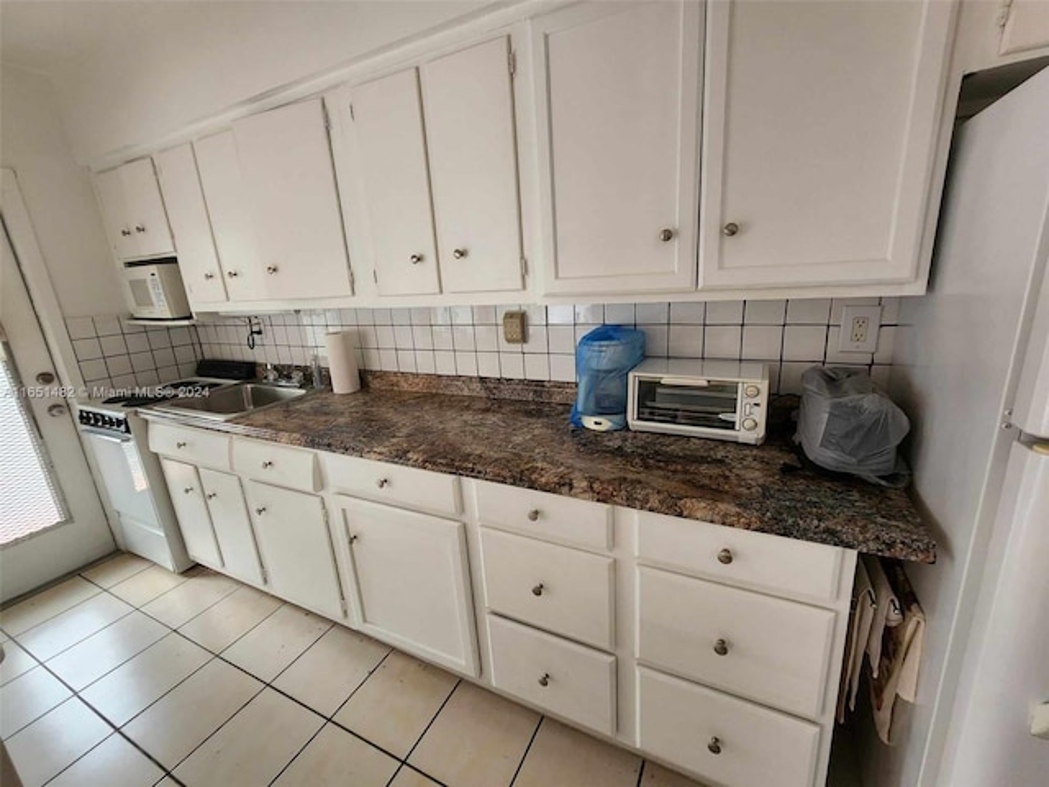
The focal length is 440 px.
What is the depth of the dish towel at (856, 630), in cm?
94.6
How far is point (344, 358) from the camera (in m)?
2.086
